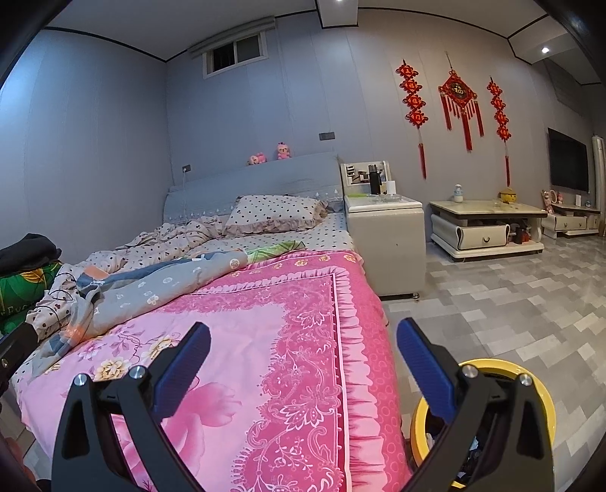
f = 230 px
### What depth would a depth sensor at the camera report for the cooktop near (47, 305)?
Can't see any cooktop.

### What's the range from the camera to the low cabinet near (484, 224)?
162 cm.

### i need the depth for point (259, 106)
214 cm.

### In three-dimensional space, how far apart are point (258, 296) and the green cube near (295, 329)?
Not in the image.

